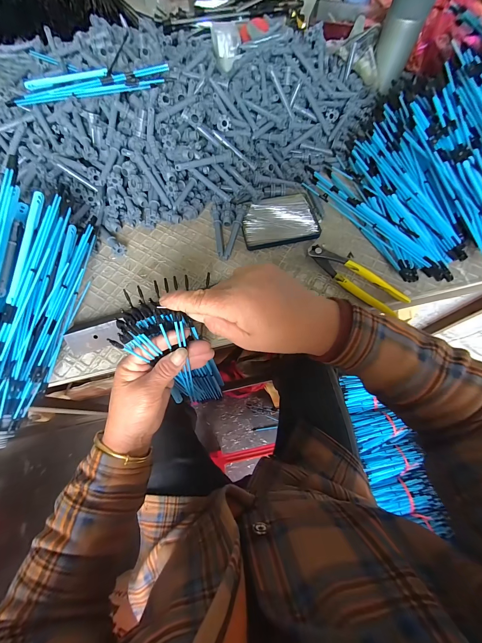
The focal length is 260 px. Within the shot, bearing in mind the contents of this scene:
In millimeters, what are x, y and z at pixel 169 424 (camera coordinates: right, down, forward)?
(-140, 201, 501)

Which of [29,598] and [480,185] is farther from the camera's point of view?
[480,185]

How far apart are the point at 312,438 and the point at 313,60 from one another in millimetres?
722

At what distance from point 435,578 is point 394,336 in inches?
6.61

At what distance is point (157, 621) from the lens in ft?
0.60

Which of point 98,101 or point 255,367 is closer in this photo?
point 98,101

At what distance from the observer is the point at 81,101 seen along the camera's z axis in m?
0.42

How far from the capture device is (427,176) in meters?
0.42

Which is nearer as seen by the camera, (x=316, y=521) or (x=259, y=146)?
(x=316, y=521)

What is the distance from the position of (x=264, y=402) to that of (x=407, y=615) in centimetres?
91.9

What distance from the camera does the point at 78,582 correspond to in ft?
0.79

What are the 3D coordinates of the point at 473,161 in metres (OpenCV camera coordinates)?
(0.332, -0.227, 0.365)

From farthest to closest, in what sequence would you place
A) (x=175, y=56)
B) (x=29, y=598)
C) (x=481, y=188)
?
(x=175, y=56)
(x=481, y=188)
(x=29, y=598)

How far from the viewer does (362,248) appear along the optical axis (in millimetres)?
425

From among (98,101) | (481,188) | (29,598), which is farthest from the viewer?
(98,101)

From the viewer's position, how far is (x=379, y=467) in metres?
0.85

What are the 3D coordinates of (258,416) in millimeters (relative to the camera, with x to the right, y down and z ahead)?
(69, 387, 1040)

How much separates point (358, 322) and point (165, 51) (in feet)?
2.29

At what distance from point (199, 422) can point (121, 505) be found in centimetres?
77.4

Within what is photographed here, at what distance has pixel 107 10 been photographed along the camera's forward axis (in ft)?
2.08

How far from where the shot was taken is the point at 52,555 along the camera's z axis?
23.5 cm

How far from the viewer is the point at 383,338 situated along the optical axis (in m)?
0.21

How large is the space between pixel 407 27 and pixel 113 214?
0.60 meters
